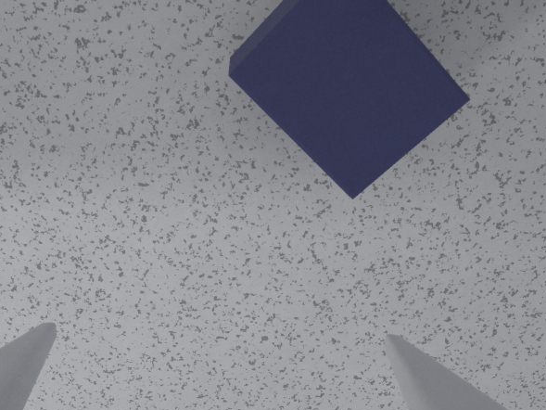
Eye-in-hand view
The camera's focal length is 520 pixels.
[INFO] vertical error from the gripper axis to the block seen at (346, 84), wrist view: 4.0 centimetres up
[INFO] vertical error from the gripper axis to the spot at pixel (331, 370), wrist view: 9.4 centimetres down
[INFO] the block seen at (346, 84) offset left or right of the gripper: 3.3 centimetres to the right
